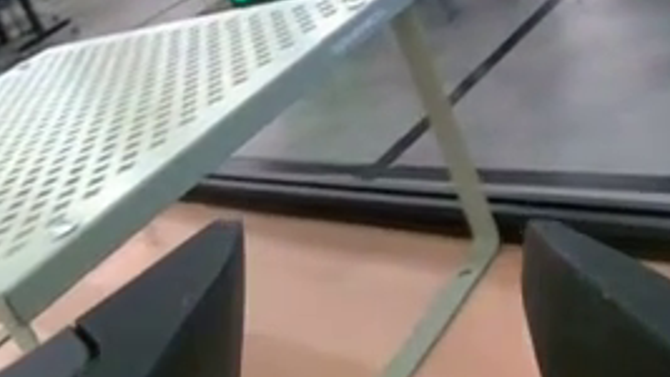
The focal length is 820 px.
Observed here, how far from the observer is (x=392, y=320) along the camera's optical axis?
0.414 meters

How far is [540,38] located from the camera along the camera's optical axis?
9.643 feet

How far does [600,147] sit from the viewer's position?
2.142m

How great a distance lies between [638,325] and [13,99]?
0.426 m

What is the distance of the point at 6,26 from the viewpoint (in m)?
4.614

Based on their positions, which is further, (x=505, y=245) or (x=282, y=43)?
(x=505, y=245)

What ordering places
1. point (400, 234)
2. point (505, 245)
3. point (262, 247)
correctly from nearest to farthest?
point (505, 245) → point (400, 234) → point (262, 247)

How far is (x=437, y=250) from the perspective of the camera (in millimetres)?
451

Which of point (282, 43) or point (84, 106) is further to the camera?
point (84, 106)

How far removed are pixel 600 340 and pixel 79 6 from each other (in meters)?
4.948

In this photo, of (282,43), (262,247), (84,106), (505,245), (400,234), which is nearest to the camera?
(282,43)

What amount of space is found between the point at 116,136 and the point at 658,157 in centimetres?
190.1

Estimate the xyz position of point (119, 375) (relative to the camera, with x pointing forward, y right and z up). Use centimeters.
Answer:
(6.5, -1.7, -1.5)

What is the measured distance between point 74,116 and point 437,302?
0.196 metres

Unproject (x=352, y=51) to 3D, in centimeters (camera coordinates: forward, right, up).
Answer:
(33.5, 0.7, 5.7)

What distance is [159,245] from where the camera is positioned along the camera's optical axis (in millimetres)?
591

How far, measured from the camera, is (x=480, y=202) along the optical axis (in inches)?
16.69

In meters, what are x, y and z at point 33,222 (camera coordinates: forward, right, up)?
(0.269, -0.100, -0.011)

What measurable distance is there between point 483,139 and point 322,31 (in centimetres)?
216.0

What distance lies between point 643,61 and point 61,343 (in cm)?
261.9

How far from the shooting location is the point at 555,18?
304.7cm

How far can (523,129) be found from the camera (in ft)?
7.850

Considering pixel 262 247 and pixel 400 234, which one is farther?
pixel 262 247
